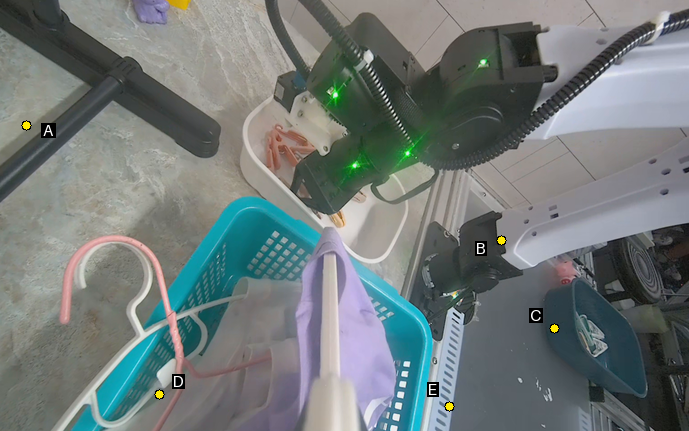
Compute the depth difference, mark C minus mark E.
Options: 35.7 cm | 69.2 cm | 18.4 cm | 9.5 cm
18.4 cm

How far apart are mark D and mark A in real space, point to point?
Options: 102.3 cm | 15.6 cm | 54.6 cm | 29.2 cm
29.2 cm

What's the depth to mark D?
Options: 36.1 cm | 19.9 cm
19.9 cm

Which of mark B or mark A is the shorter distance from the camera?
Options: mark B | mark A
mark A

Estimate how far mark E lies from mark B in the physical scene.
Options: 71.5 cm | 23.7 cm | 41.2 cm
23.7 cm

